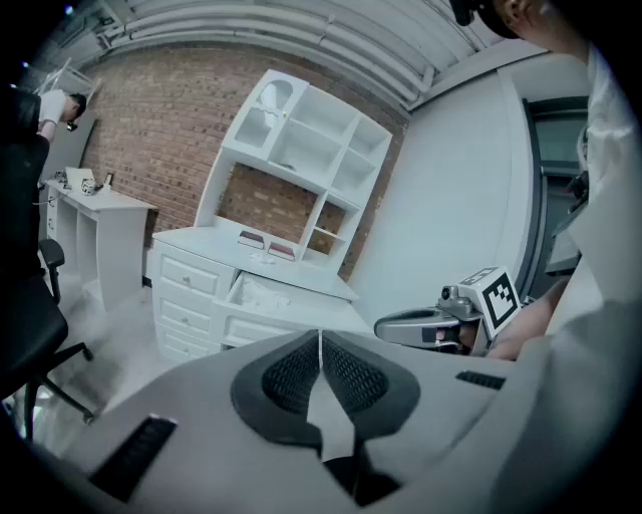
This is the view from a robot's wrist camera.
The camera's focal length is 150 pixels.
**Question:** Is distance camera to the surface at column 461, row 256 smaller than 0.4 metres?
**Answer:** no

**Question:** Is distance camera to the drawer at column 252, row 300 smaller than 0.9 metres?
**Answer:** yes

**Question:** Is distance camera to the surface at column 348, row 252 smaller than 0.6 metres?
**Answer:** no

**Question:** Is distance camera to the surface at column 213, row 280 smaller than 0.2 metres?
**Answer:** no

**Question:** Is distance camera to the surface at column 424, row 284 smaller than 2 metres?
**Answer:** yes

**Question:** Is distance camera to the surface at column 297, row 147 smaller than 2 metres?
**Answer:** yes

